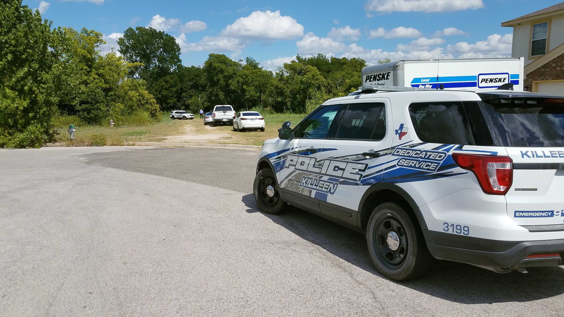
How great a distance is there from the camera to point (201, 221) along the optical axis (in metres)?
6.37

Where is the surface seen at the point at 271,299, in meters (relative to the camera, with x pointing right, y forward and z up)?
(-0.10, 3.69, -1.26)

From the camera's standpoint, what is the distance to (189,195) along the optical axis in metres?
8.30

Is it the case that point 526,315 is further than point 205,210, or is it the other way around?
point 205,210

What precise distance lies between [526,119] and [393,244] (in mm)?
1634

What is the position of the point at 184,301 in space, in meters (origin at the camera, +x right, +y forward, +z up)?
(-0.86, 3.65, -1.27)

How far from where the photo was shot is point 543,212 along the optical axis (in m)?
3.30

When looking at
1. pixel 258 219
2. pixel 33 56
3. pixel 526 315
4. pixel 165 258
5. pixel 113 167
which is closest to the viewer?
pixel 526 315

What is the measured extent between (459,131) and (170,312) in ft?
9.53

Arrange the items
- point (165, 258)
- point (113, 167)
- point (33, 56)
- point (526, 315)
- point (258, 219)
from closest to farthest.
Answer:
point (526, 315), point (165, 258), point (258, 219), point (113, 167), point (33, 56)

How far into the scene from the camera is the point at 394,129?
165 inches

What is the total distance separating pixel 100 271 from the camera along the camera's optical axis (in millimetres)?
4340

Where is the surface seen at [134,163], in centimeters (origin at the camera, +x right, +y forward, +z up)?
(-472, 1330, -17)

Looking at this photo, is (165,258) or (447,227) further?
(165,258)

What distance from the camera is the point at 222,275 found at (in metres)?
4.23

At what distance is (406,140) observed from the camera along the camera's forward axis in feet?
13.2

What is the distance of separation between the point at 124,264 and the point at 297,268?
190cm

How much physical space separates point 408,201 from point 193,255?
2528 mm

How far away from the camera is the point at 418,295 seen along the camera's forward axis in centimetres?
379

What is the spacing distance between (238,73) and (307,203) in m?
67.4

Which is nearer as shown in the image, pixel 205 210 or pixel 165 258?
pixel 165 258

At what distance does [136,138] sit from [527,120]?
23.7 metres

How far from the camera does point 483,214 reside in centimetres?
330
